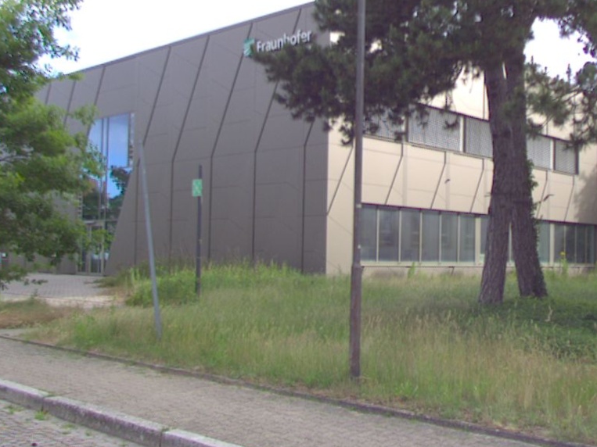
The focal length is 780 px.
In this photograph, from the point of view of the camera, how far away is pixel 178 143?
3353cm

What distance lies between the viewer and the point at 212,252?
31208 mm

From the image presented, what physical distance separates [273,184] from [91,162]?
1297cm

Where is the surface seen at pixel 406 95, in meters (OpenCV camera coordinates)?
(1.64, -1.86, 11.60)

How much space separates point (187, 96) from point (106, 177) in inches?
680

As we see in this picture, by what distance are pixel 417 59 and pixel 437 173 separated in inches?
783

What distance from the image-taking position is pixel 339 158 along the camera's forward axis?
89.0ft

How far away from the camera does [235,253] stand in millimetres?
30327

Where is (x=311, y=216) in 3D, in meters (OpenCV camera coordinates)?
(0.50, -0.25, 27.31)

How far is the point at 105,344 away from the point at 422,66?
5.89m

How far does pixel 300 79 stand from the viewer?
1329 cm

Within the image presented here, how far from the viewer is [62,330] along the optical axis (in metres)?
12.7

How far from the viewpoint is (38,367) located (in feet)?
33.5

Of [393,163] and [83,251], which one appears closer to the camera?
[83,251]

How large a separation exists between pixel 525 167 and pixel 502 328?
278 inches

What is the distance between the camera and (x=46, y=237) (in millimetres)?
17405

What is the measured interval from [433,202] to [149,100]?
13500 mm

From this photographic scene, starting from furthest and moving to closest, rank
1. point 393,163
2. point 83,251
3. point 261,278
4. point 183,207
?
point 183,207, point 393,163, point 261,278, point 83,251

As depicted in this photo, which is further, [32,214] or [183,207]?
[183,207]

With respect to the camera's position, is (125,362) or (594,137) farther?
(125,362)

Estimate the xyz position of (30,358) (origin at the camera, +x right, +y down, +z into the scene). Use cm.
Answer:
(-357, 177, 1098)

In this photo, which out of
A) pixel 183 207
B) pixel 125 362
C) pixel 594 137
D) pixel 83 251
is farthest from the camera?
pixel 183 207

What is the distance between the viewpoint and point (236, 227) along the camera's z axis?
30.2 metres
